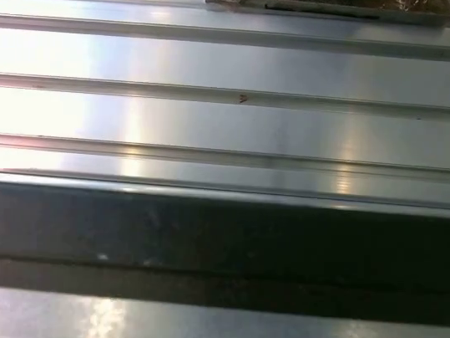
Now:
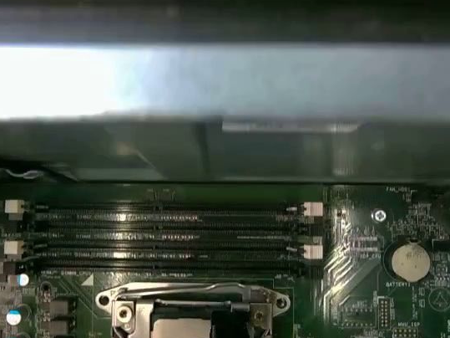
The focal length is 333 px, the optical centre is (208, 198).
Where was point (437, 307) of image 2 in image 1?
out of view
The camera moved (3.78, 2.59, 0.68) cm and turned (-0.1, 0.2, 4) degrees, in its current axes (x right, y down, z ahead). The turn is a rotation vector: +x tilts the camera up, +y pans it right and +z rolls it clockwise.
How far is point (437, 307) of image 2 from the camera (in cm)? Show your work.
Match in image 1: out of view, so can't triangulate
Depth ≈ 17.4 cm
